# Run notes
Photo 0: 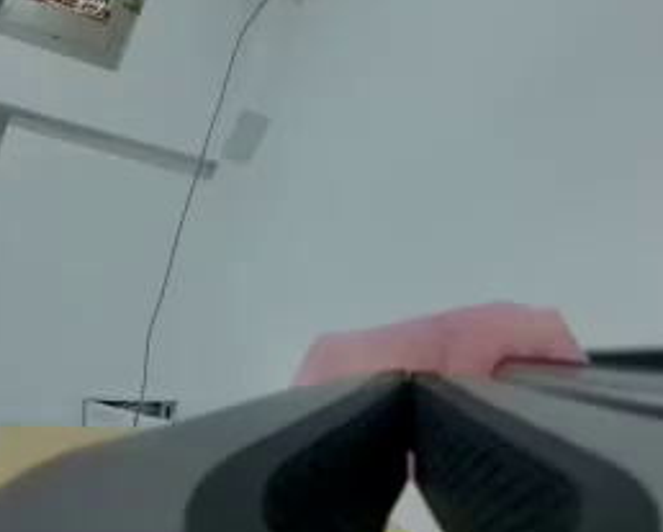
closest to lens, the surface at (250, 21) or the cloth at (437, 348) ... cloth at (437, 348)
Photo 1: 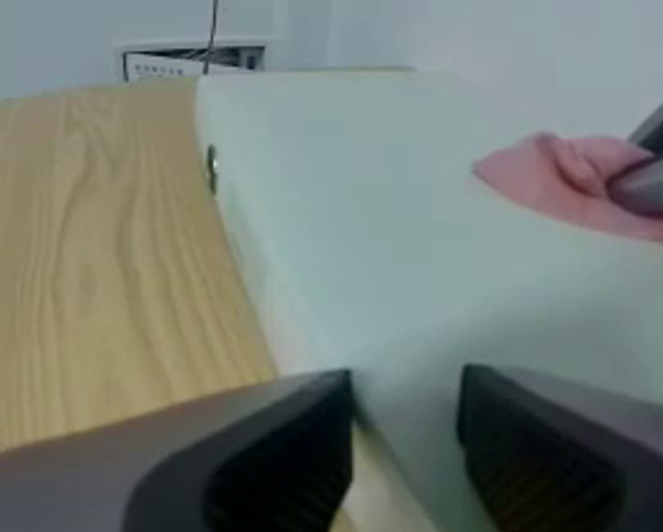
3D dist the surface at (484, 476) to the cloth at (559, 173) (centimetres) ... 17
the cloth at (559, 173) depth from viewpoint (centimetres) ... 19
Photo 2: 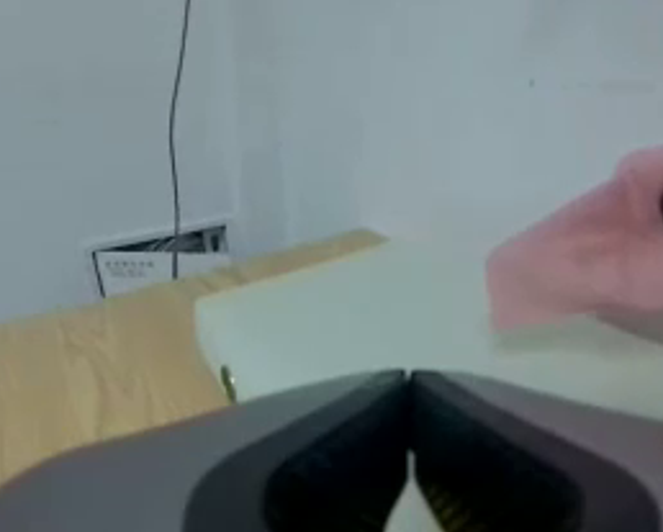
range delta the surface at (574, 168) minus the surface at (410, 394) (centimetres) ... 23
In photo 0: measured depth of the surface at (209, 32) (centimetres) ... 123
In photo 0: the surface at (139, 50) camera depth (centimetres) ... 111
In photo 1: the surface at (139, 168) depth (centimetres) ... 29
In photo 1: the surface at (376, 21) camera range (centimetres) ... 57
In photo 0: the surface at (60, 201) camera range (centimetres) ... 108
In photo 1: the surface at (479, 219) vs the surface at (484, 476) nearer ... surface at (484, 476)
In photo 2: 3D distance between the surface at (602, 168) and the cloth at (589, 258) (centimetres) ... 21
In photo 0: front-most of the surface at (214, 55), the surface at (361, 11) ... surface at (361, 11)
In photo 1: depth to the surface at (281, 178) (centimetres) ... 17
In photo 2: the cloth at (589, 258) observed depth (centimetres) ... 18
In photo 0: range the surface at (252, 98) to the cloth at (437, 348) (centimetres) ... 126
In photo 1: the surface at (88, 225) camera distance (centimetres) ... 24
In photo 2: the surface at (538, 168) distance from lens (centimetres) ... 38
